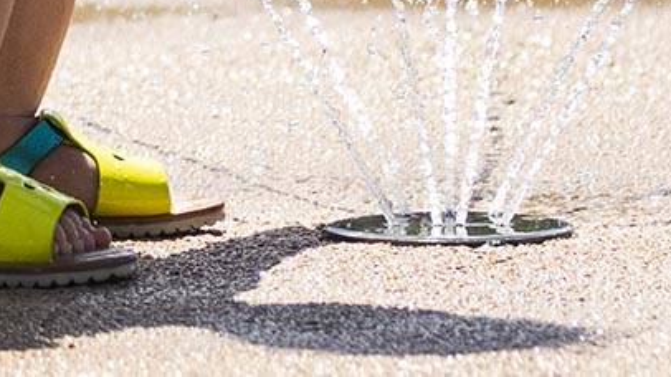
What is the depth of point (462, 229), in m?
4.824
